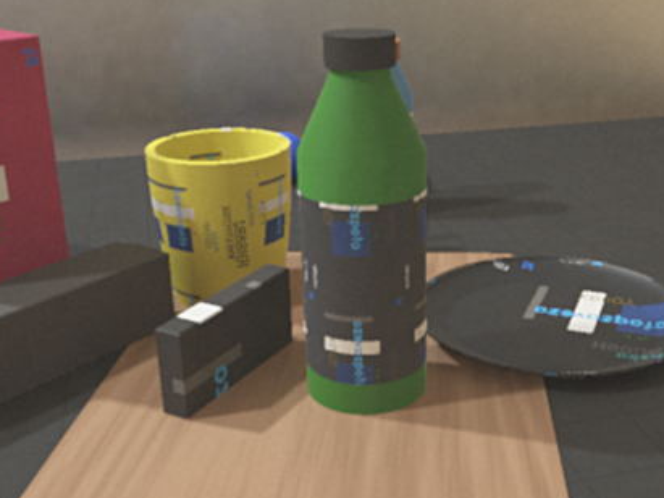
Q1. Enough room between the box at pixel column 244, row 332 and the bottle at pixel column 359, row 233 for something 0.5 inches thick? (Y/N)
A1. Y

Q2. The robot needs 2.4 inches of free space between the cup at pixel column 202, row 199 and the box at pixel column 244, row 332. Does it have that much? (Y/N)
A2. N

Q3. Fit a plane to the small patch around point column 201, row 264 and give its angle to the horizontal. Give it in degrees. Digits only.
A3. 82

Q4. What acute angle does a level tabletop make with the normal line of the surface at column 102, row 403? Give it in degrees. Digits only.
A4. 90

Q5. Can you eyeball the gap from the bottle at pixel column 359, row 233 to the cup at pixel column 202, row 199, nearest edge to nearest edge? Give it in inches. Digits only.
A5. 2.9

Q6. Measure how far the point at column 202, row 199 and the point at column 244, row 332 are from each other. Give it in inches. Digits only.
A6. 3.3

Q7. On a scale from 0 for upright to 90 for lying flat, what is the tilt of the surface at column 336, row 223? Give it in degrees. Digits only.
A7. 0

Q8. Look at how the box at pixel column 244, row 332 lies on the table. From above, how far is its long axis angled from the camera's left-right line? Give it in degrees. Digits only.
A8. 59

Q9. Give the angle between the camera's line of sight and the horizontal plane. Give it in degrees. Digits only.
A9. 21

